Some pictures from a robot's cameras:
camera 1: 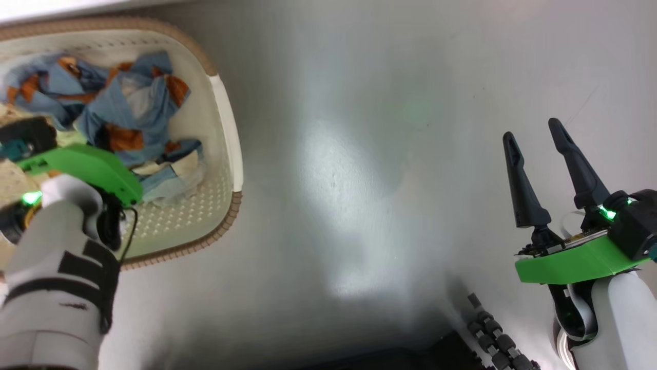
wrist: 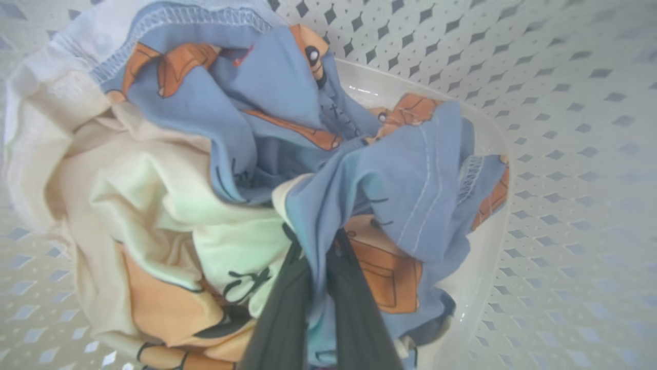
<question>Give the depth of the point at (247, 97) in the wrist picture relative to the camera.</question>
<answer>I'd estimate 11.3 cm.</answer>
